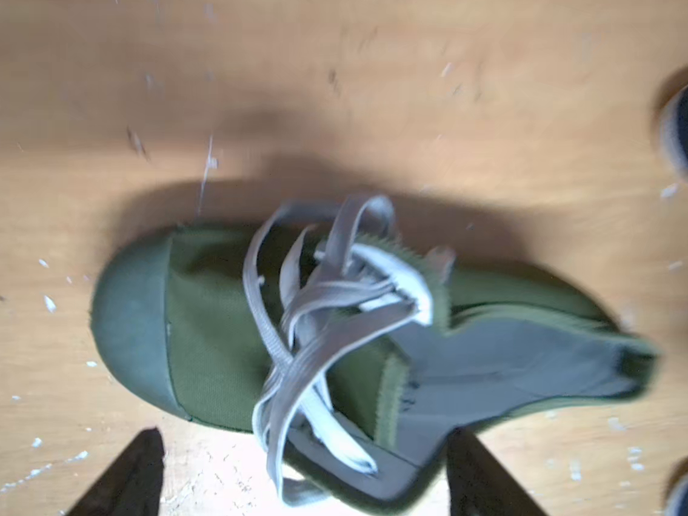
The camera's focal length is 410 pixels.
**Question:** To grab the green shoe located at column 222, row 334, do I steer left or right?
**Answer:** Left.

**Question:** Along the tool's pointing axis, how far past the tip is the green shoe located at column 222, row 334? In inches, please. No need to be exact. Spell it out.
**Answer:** Three inches.

